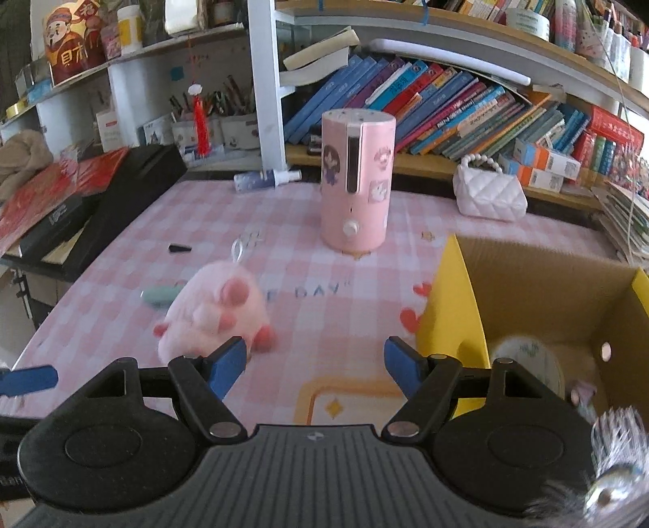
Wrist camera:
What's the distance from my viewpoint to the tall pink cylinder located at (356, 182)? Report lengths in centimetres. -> Roughly 31.1 cm.
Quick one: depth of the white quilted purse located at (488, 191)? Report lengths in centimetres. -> Roughly 41.6 cm.
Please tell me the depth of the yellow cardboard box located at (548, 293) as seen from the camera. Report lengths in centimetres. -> Roughly 20.9 cm.
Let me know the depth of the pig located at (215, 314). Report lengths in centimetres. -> Roughly 22.6 cm.
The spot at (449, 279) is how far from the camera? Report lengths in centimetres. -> Roughly 19.5 cm.
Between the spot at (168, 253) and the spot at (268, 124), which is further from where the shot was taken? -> The spot at (268, 124).
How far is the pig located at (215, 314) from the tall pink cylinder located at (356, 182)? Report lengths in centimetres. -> Roughly 19.6 cm.
